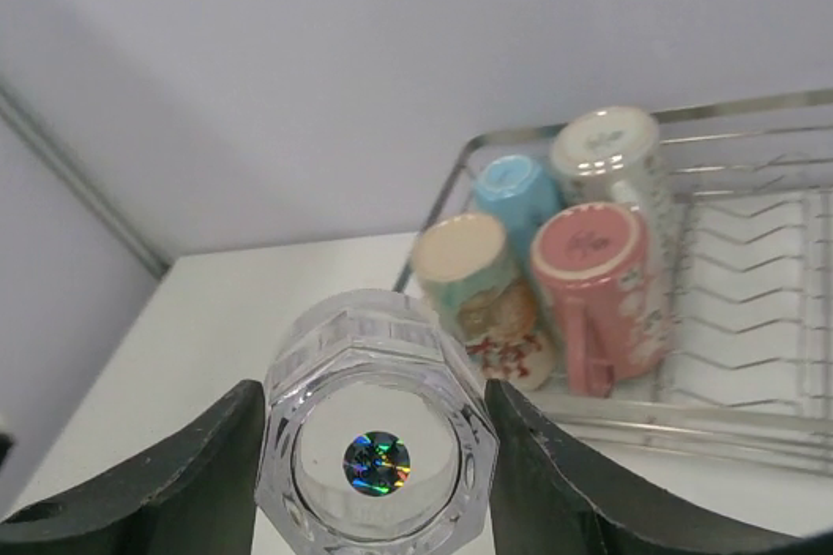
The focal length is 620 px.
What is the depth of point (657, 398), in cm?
48.7
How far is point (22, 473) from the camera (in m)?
0.82
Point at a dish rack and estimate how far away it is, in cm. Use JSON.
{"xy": [778, 371], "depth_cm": 46.5}
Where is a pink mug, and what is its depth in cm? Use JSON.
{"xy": [600, 276], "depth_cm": 41.5}
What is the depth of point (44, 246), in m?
0.85
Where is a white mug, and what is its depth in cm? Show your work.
Pixel: (606, 153)
Opposite edges: (568, 202), (668, 182)
Apparent size = √((668 − 568)² + (202 − 182)²) = 102 px
Real size ≈ 8.4 cm
Depth = focal length × real size ÷ apparent size = 620 × 8.4 ÷ 102 = 51.1 cm
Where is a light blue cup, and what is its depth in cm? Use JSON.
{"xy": [515, 189], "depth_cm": 52.4}
